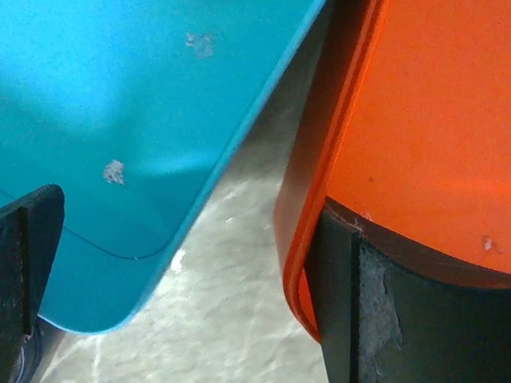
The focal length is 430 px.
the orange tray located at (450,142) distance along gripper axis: 2 centimeters.
